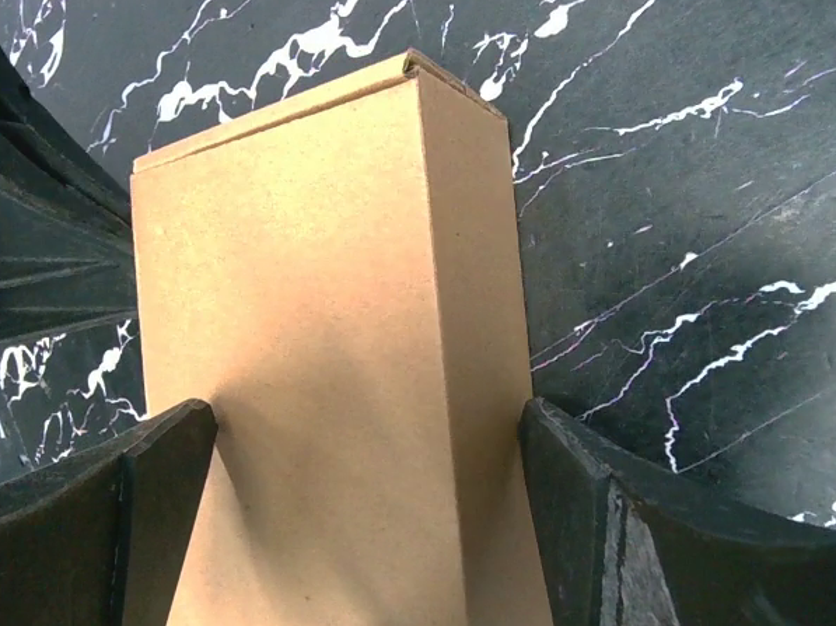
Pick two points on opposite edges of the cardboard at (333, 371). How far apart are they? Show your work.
Actual size ≈ 10.1 cm
Endpoints: (147, 387), (527, 356)
Size in pixels = sqrt((527 - 147)^2 + (387 - 356)^2) = 381 px
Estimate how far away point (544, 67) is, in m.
0.157
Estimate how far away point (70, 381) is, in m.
0.279
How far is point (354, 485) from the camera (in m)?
0.132
